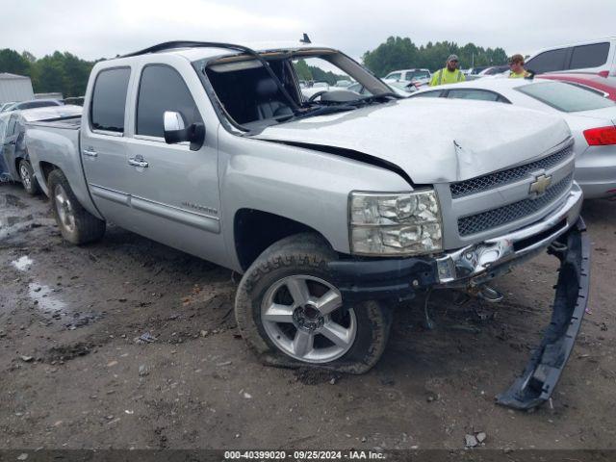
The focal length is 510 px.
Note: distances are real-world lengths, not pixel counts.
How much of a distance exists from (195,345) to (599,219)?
15.0 feet

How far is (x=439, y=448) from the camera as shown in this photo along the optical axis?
250cm

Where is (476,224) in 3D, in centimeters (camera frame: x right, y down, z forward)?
(87, -3, 264)

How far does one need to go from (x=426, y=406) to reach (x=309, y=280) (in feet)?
3.11

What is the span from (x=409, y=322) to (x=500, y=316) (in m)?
0.66

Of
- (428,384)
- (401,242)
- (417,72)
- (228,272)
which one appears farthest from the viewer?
(417,72)

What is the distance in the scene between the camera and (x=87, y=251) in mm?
5754

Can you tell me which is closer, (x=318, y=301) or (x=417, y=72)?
(x=318, y=301)

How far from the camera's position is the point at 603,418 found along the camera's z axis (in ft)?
8.60

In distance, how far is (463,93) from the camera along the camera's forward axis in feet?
20.8

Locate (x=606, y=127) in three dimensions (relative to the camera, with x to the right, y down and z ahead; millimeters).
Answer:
(2963, -1026, 5082)

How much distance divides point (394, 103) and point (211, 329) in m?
2.20

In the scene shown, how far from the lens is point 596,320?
3559 millimetres

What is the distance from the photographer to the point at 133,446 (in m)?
2.65

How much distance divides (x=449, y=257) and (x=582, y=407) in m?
1.13

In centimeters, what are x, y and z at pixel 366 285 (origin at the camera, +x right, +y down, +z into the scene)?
(29, 27, 256)

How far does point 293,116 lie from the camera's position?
362 cm

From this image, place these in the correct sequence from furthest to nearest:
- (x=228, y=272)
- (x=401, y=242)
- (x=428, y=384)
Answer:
(x=228, y=272) → (x=428, y=384) → (x=401, y=242)

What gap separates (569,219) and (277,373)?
2.04 m

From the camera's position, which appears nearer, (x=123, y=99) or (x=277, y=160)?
(x=277, y=160)

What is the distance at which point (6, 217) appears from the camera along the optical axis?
7898 mm

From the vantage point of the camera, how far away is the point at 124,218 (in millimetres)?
4504

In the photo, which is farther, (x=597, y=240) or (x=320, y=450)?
(x=597, y=240)
